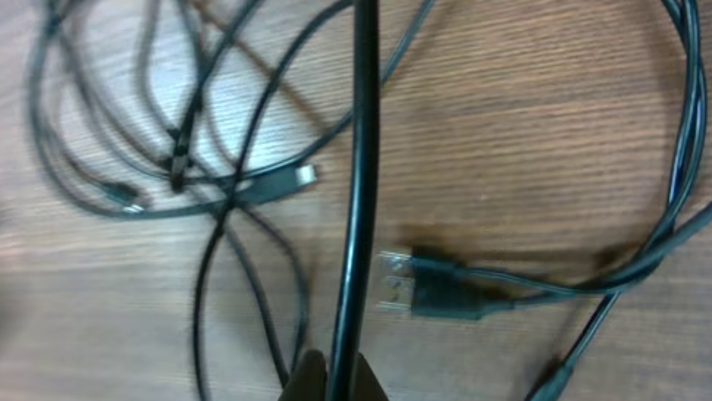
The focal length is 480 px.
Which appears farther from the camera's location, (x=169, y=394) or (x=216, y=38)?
(x=169, y=394)

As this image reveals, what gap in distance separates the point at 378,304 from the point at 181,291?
106 millimetres

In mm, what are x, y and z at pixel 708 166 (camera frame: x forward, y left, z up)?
(154, -111, 11)

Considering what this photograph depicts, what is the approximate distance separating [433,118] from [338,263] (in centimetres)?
7.3

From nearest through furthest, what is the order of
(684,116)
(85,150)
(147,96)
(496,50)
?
1. (684,116)
2. (496,50)
3. (147,96)
4. (85,150)

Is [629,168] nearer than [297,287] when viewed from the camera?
Yes

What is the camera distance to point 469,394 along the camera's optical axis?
18.8 centimetres

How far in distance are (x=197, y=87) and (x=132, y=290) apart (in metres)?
0.115

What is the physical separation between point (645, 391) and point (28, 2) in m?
0.356

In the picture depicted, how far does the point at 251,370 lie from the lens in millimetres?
226

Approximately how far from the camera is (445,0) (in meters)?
0.179

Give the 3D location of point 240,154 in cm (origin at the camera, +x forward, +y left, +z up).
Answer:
(21.9, 5.4, 2.1)

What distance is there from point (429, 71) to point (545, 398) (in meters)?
0.129

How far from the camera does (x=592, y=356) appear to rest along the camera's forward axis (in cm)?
17.1

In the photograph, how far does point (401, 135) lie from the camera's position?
19.0cm

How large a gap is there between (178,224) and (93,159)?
0.224 ft

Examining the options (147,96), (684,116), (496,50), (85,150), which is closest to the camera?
(684,116)

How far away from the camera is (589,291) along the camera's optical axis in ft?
0.543

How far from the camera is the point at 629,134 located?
16.1cm

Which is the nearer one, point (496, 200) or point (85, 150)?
point (496, 200)

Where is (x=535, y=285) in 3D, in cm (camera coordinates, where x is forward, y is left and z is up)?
(17.4, -6.4, -3.1)

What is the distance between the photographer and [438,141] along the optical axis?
18.5cm

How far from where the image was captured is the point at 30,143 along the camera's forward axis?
0.275 meters
